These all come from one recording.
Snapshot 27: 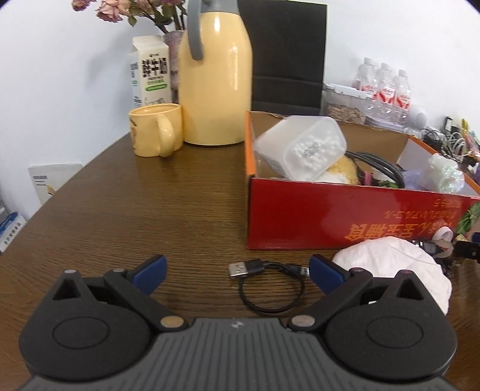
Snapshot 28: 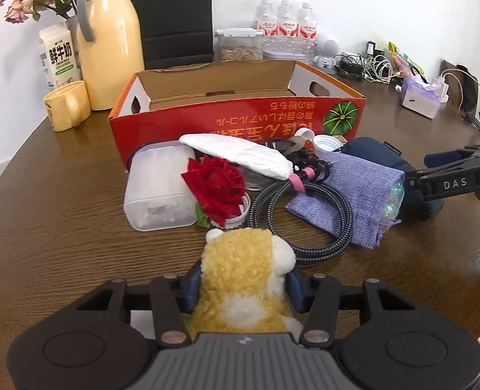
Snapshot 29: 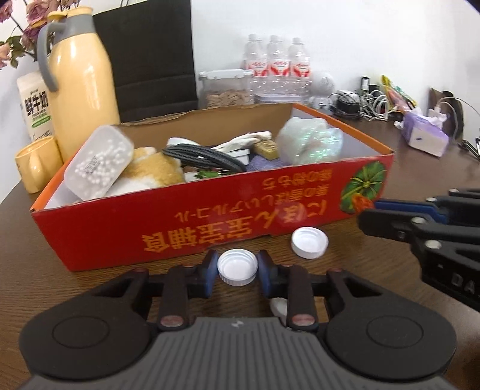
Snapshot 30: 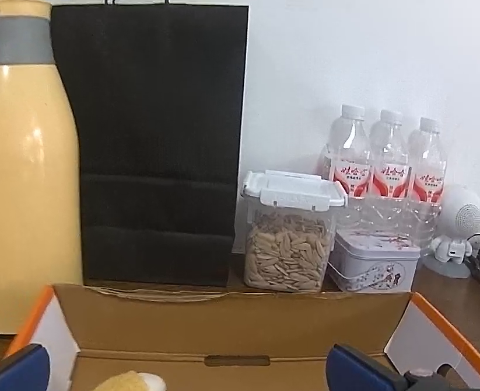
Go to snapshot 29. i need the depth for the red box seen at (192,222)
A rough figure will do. The red box seen at (192,222) appears at a camera distance of 16 centimeters.
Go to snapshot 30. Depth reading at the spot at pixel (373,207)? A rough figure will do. The spot at pixel (373,207) appears at a camera distance of 59 centimeters.
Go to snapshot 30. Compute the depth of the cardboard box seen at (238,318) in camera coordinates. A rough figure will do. The camera sees the cardboard box seen at (238,318) at a depth of 36 centimeters.
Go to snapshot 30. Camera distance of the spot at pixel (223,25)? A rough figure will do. The spot at pixel (223,25) lies at roughly 45 centimeters from the camera.
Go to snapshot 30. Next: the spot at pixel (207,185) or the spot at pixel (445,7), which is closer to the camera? Of the spot at pixel (207,185) and the spot at pixel (445,7), the lower depth value goes to the spot at pixel (207,185).
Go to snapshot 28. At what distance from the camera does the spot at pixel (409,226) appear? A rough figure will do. The spot at pixel (409,226) has a depth from the camera of 21 centimeters.
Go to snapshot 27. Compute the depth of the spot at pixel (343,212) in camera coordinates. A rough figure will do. Seen from the camera, the spot at pixel (343,212) lies at a depth of 16 centimeters.
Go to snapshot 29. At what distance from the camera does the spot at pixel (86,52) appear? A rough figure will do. The spot at pixel (86,52) appears at a camera distance of 25 centimeters.
